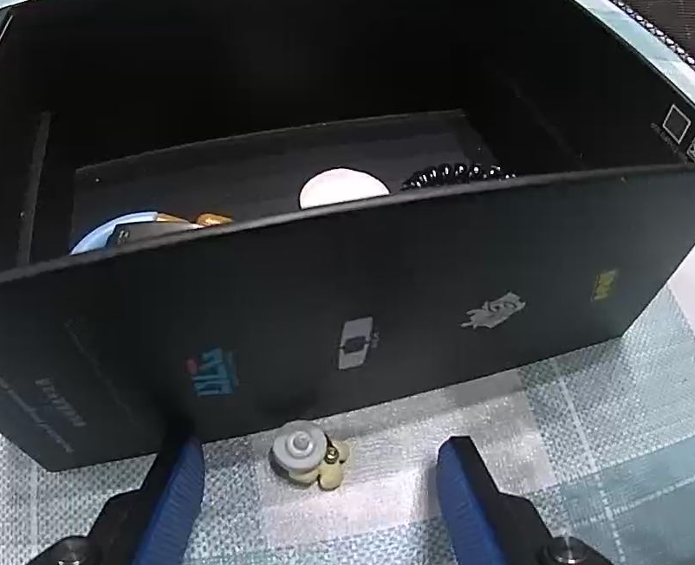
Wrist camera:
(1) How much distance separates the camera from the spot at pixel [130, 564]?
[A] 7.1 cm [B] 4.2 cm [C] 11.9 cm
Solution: [A] 7.1 cm
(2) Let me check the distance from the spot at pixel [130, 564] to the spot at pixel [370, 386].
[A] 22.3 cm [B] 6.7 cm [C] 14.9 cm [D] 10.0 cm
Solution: [B] 6.7 cm
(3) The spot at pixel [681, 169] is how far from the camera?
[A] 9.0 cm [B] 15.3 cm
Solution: [A] 9.0 cm
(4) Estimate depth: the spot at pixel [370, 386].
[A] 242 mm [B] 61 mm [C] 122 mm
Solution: [C] 122 mm
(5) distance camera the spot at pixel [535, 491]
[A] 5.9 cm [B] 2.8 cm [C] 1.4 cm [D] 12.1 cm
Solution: [D] 12.1 cm
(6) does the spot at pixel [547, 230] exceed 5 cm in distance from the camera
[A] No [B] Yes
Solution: [B] Yes
